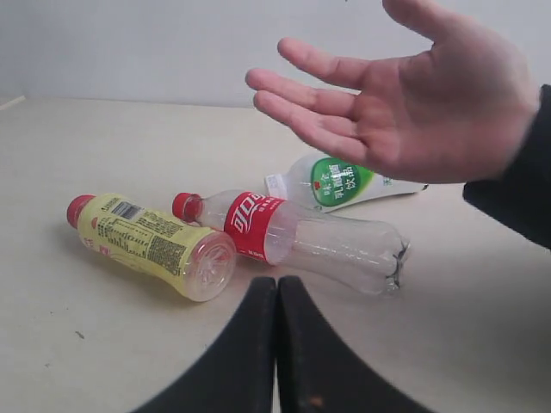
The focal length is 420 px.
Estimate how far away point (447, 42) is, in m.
0.230
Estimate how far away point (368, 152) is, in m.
0.265
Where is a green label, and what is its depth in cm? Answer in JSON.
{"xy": [340, 182], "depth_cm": 43.4}
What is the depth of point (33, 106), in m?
0.903
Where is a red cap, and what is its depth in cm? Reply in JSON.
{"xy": [78, 207], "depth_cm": 45.2}
